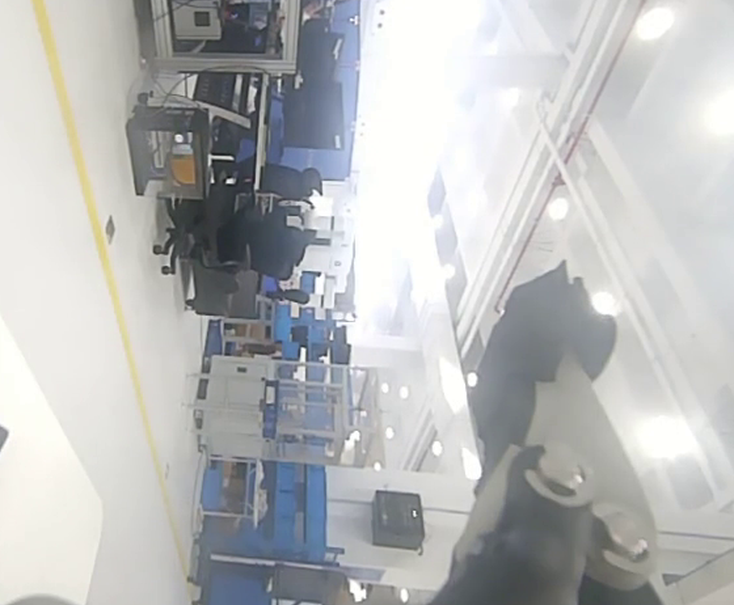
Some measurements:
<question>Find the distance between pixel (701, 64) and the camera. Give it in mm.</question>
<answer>about 5207 mm</answer>
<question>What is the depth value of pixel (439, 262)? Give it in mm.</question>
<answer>about 6998 mm</answer>
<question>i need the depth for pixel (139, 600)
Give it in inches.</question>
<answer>about 158.3 in</answer>
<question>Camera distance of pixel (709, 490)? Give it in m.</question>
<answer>about 6.022 m</answer>
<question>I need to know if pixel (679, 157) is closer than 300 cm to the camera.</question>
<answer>nope</answer>
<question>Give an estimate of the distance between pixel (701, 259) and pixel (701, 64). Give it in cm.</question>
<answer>about 154.6 cm</answer>
